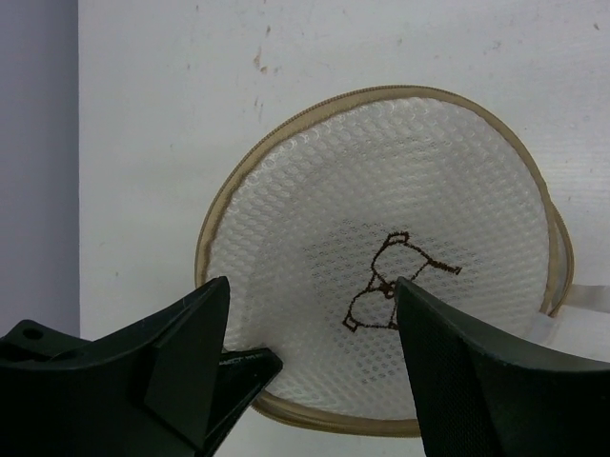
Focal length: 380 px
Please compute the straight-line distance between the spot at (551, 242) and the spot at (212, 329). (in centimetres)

Straight line: 15.0 cm.

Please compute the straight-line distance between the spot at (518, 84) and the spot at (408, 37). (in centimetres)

Straight line: 9.4 cm.

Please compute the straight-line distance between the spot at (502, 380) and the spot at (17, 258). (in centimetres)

Straight line: 59.6 cm.

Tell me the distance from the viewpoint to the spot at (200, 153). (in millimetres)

About 406 mm from the camera.

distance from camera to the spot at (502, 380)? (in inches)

The camera is 2.5 in from the spot at (502, 380).

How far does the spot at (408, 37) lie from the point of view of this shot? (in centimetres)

It's about 30.3 cm away.

